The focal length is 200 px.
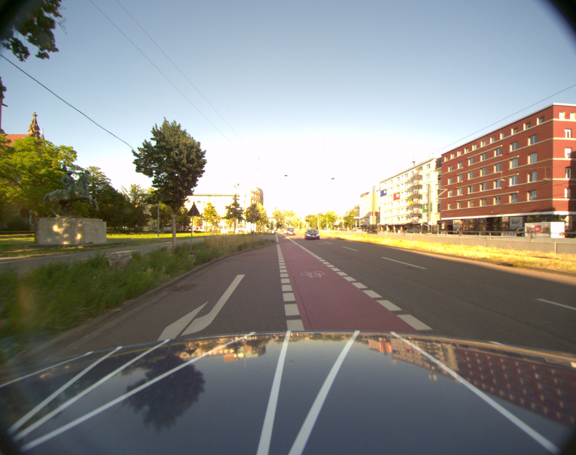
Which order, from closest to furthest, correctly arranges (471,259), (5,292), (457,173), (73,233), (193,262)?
(5,292)
(193,262)
(471,259)
(73,233)
(457,173)

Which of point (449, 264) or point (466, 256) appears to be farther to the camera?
point (466, 256)

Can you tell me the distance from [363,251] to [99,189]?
5861 centimetres

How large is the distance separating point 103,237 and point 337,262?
16301mm

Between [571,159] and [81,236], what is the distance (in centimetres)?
6083

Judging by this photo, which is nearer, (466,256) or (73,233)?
(466,256)

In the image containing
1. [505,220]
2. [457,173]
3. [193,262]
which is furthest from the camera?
[457,173]

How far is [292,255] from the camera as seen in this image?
39.4 ft

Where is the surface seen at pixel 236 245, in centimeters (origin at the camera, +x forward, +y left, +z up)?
(1602, 417, -122)

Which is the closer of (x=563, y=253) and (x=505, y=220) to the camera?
(x=563, y=253)

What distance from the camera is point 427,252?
36.9 feet

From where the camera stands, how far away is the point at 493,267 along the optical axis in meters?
7.64

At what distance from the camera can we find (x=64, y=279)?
477cm

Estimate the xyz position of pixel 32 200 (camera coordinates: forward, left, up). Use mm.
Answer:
(30294, 38479, 4457)

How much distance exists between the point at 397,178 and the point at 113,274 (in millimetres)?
81151

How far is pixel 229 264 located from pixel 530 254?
14.6 m

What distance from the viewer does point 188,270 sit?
7.55 meters

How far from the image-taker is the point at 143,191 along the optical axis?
58.0 metres

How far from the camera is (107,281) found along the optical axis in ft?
16.9

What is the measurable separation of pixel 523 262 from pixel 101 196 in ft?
206

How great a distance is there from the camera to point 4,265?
747cm

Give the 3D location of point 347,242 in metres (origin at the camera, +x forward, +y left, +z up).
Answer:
(20.99, -6.05, -1.30)

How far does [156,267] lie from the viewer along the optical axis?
7.56m
